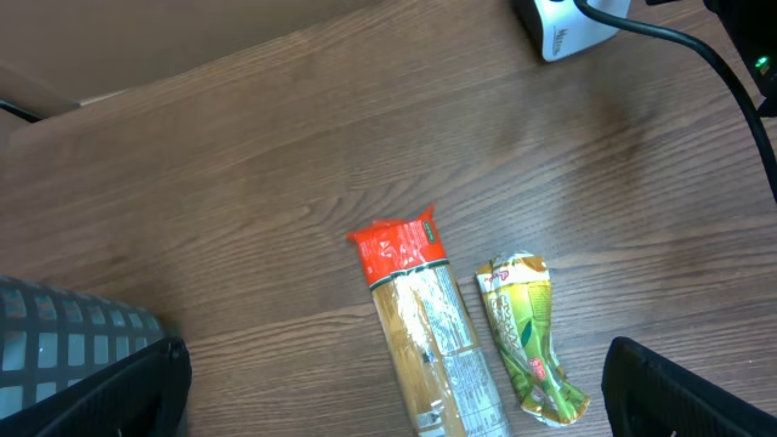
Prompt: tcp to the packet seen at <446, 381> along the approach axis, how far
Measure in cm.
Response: 17.0

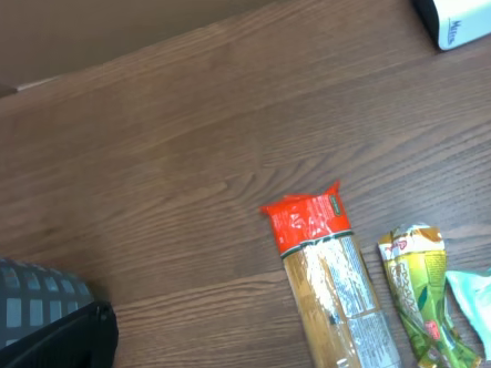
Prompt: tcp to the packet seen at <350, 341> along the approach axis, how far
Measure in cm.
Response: 17.0

